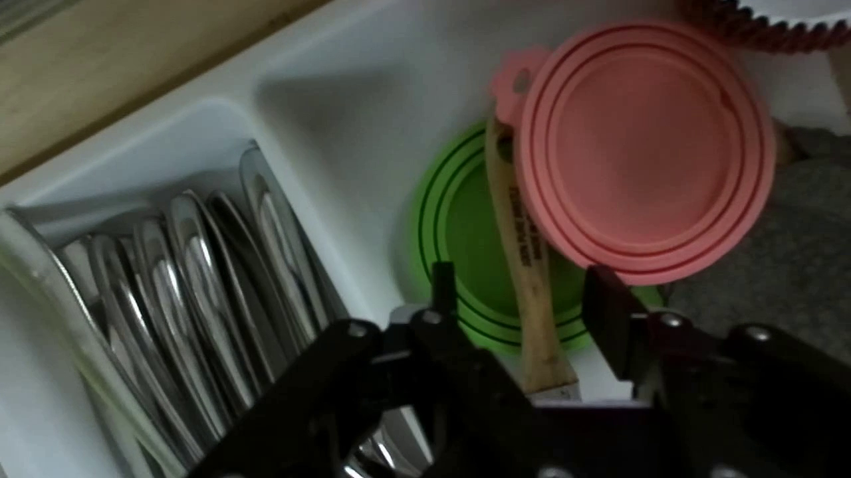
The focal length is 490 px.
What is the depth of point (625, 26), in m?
0.16
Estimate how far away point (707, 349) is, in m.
0.11
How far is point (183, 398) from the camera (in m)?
0.17
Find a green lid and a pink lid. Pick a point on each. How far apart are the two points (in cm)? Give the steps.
Green lid: at (456, 233), depth ≈ 18.4 cm
Pink lid: at (639, 120), depth ≈ 16.5 cm
Difference across the image ≈ 7.2 cm
Depth difference = 18.4 - 16.5 = 1.9 cm
Straight-line distance = √(difference across the image² + depth difference²) = √(7.2² + 1.9²) = 7.4 cm
